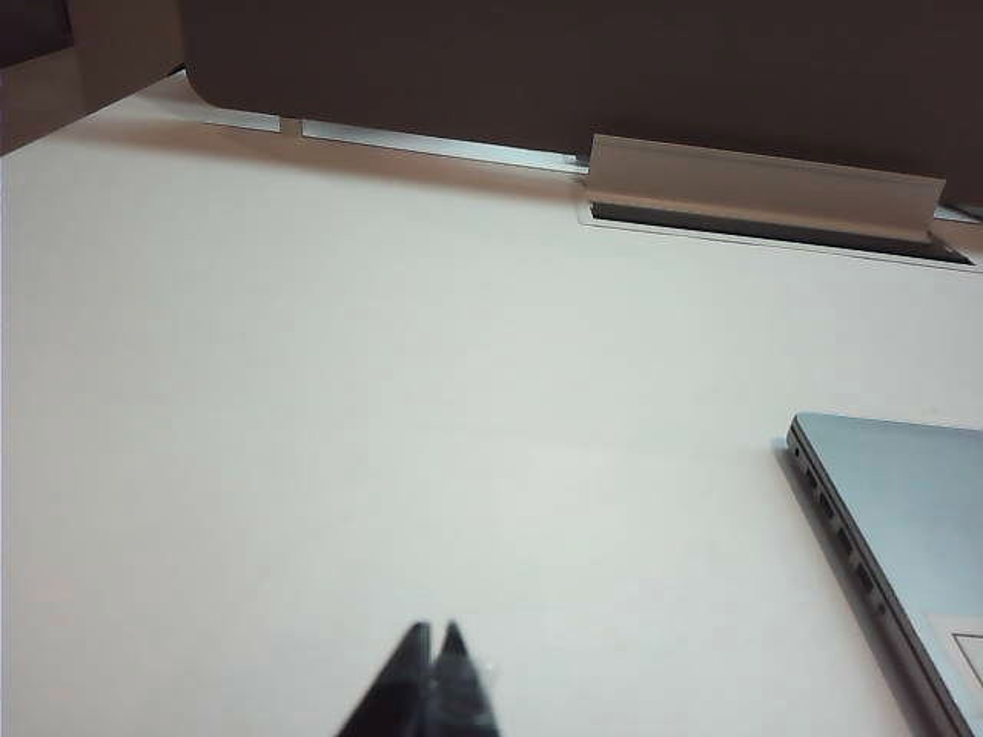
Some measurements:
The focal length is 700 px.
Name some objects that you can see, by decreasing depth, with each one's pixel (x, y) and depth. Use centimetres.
dark desk divider panel: [882, 85]; 69.6 cm
silver laptop: [900, 504]; 32.3 cm

